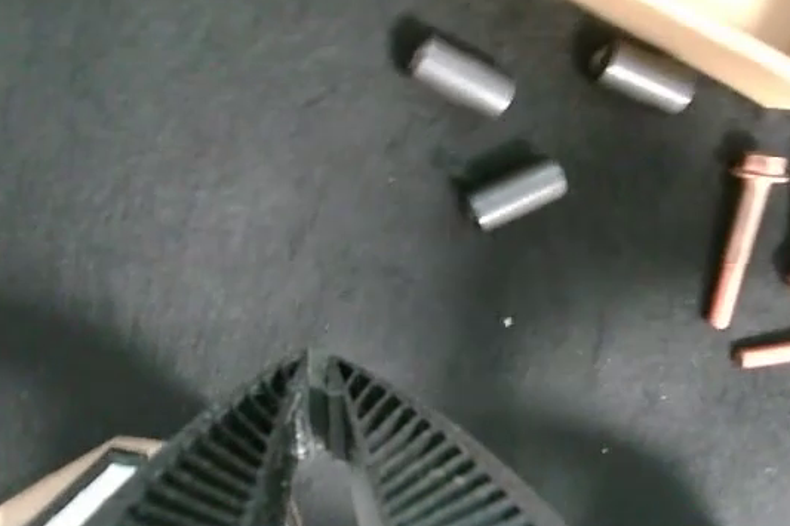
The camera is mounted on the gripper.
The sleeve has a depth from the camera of 9.8 inches.
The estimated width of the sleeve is 0.6 inches.
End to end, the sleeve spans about 1.5 inches.
